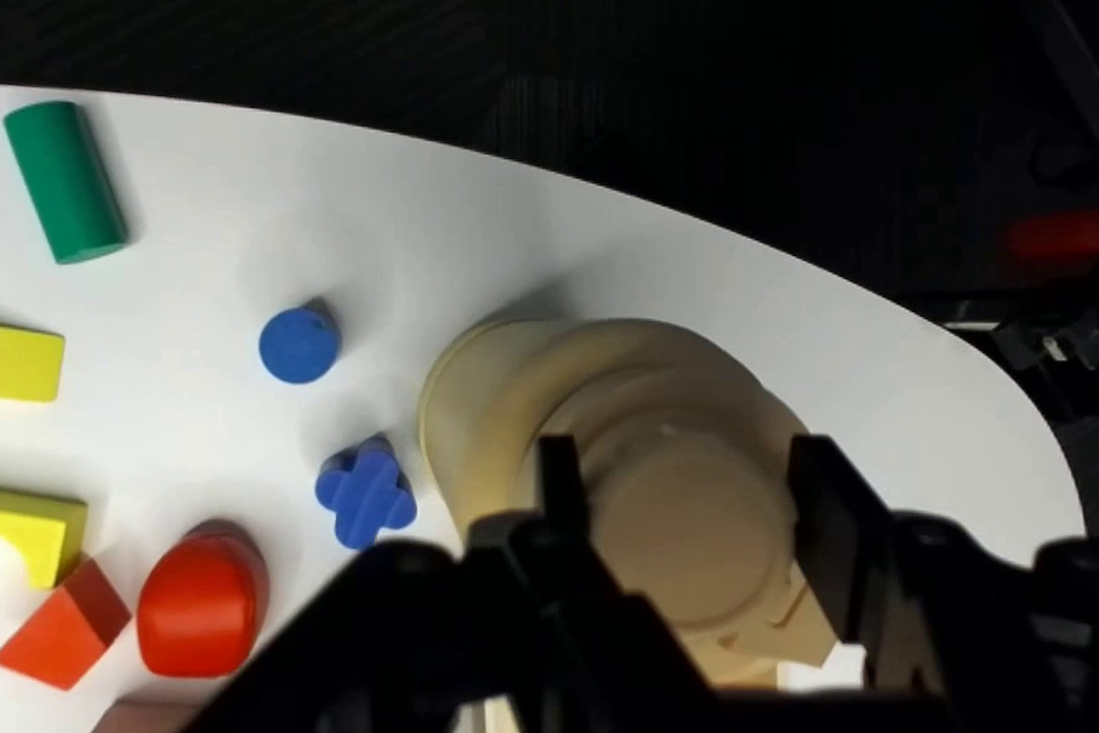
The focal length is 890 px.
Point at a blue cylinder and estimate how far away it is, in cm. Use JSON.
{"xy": [301, 344], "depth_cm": 34.6}
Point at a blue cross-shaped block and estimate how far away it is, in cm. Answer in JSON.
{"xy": [365, 495], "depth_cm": 37.3}
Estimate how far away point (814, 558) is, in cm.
15.3
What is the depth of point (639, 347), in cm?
19.5
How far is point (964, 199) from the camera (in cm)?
130.5
